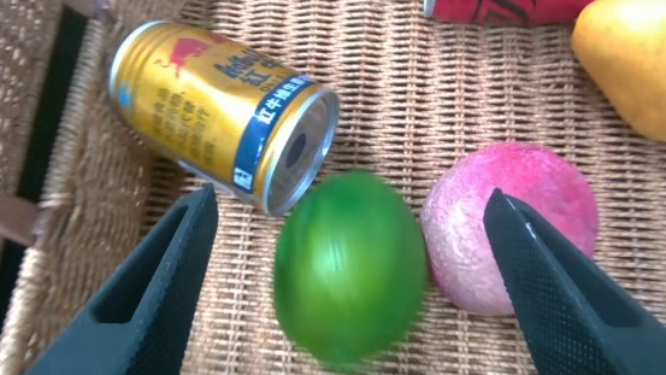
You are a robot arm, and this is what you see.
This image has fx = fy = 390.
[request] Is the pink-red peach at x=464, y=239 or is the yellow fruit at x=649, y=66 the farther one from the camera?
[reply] yellow fruit
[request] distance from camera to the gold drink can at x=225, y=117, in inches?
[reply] 6.4
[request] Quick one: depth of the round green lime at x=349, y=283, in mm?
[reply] 136
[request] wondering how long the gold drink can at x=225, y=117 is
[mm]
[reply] 109
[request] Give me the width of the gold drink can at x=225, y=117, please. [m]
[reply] 0.063
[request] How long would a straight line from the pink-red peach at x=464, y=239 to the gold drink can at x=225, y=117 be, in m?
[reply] 0.106
